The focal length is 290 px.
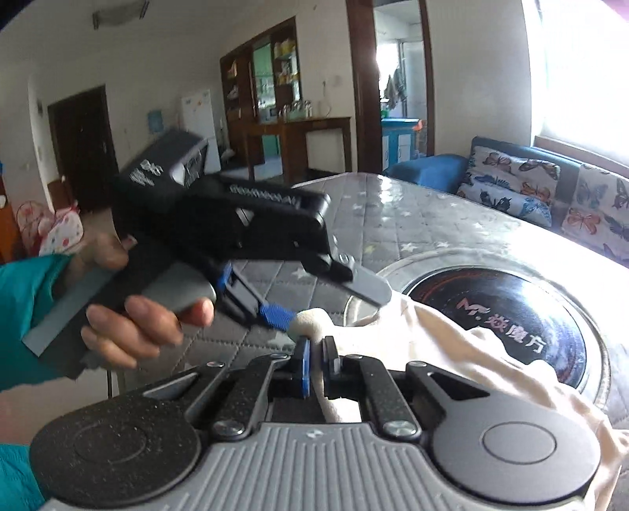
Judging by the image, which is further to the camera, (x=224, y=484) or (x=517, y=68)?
(x=517, y=68)

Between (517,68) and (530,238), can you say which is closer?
(530,238)

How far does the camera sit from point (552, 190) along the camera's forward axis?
1.22 meters

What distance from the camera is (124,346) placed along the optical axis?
12.9 centimetres

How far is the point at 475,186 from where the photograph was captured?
1.47 meters

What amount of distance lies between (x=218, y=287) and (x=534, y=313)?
328 millimetres

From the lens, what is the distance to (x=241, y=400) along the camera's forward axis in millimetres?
65

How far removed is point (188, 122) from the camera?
3.76 meters

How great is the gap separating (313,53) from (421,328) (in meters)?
3.29

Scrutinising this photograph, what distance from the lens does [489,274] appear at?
1.117 feet

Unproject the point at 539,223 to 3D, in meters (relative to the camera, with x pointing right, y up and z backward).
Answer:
(1.208, 0.256, -1.207)

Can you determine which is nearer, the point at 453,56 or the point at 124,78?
the point at 453,56

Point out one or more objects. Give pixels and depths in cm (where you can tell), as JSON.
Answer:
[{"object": "teal sleeve", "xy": [25, 321]}, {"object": "garment", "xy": [451, 342], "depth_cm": 22.0}, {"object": "doorway", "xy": [397, 86], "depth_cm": 344.4}, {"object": "wooden cabinet", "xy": [291, 130], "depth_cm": 260.6}]

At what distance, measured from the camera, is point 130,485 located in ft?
0.10

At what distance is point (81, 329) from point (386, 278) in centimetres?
31.9

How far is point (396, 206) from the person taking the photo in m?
0.56

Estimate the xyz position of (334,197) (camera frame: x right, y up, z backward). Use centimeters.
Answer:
(4.6, 16.3, -63.0)

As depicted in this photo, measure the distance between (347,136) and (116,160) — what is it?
11.902ft
